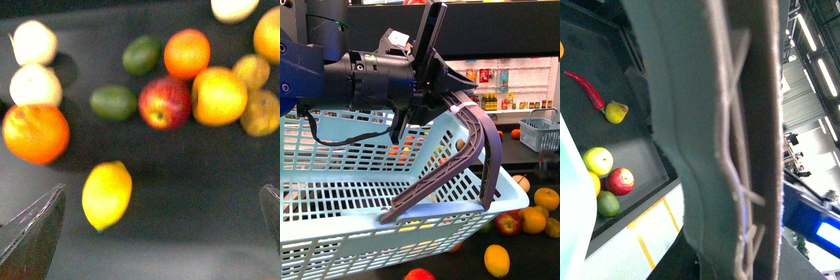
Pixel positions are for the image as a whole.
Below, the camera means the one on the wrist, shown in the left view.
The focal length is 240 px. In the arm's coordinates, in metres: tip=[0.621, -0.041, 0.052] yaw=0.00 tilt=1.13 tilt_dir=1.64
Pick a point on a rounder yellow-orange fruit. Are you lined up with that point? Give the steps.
Rounder yellow-orange fruit: at (218, 96)
Going straight down, the gripper lands at: (173, 266)
Gap right in the picture ≈ 0.079 m
Gap up in the picture ≈ 0.206 m
Picture right, in the arm's axes = (cos(yaw), sin(yaw)) = (cos(0.00), sin(0.00)) = (1.000, 0.000)
Picture up, in the arm's axes = (-sin(yaw), cos(yaw)) = (0.000, 1.000)
Move = gap right · picture right + gap up · picture up = 0.079 · (1.000, 0.000) + 0.206 · (0.000, 1.000) = (0.079, 0.206) m
New position = tip + move = (0.621, -0.041) + (0.079, 0.206) = (0.700, 0.165) m
Length of the move = √(0.079² + 0.206²) = 0.221 m
Lined up (within 0.02 m)? 0.221 ≥ 0.02, so no
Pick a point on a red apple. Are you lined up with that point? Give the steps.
Red apple: at (165, 101)
Going straight down, the gripper lands at: (173, 266)
Gap right in the picture ≈ 0.003 m
Gap up in the picture ≈ 0.204 m
Picture right, in the arm's axes = (cos(yaw), sin(yaw)) = (cos(0.00), sin(0.00)) = (1.000, 0.000)
Picture up, in the arm's axes = (-sin(yaw), cos(yaw)) = (0.000, 1.000)
Move = gap right · picture right + gap up · picture up = 0.003 · (1.000, 0.000) + 0.204 · (0.000, 1.000) = (0.003, 0.204) m
New position = tip + move = (0.621, -0.041) + (0.003, 0.204) = (0.624, 0.163) m
Length of the move = √(0.003² + 0.204²) = 0.204 m
Lined up (within 0.02 m)? 0.204 ≥ 0.02, so no
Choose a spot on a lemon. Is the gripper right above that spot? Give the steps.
Lemon: at (107, 194)
Going straight down, the gripper lands at: (173, 266)
Gap right in the picture ≈ -0.078 m
Gap up in the picture ≈ 0.075 m
Picture right, in the arm's axes = (cos(yaw), sin(yaw)) = (cos(0.00), sin(0.00)) = (1.000, 0.000)
Picture up, in the arm's axes = (-sin(yaw), cos(yaw)) = (0.000, 1.000)
Move = gap right · picture right + gap up · picture up = -0.078 · (1.000, 0.000) + 0.075 · (0.000, 1.000) = (-0.078, 0.075) m
New position = tip + move = (0.621, -0.041) + (-0.078, 0.075) = (0.543, 0.034) m
Length of the move = √((-0.078)² + 0.075²) = 0.108 m
Lined up (within 0.02 m)? 0.108 ≥ 0.02, so no
